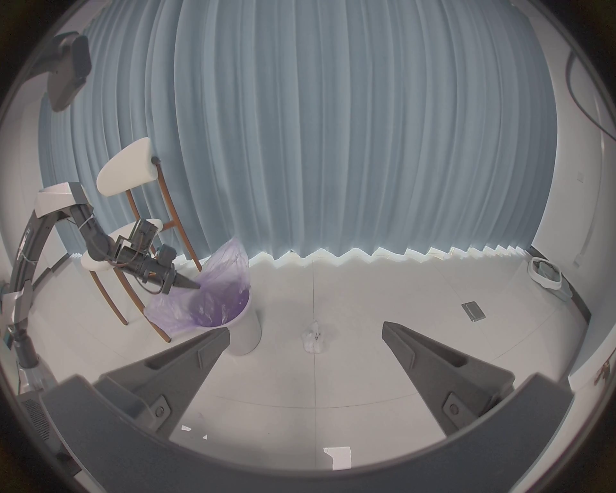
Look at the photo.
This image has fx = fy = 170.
Can you see whether the spot at (365, 315) or the spot at (273, 289) is farther from the camera?
Answer:
The spot at (273, 289)
Can you see whether the spot at (376, 366) or the spot at (410, 204) is farther from the camera?
Answer:
The spot at (410, 204)
Could you estimate how far the spot at (199, 131) is from the camera?
Answer:
63.4 centimeters
